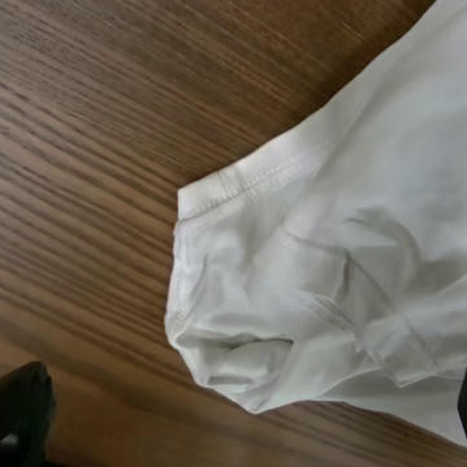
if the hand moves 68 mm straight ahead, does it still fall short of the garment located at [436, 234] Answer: Yes.
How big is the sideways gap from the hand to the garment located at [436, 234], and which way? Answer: Measured left/right from the fingertips, the garment located at [436, 234] sits 8.3 cm to the right.
